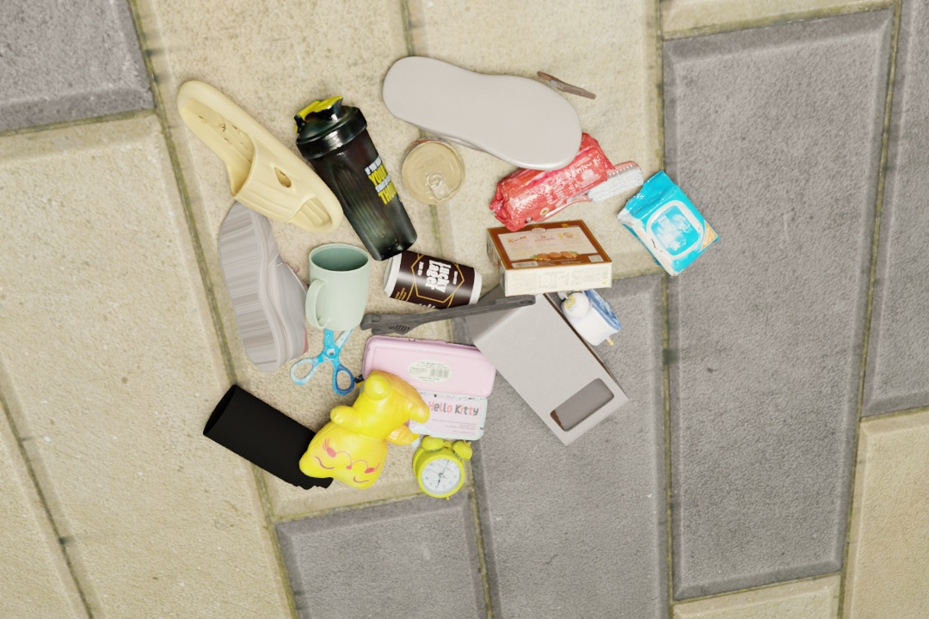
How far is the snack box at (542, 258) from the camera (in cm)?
108.4
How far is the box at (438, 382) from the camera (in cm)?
119.3
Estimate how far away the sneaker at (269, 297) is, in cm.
109.8
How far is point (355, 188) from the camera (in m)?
1.00
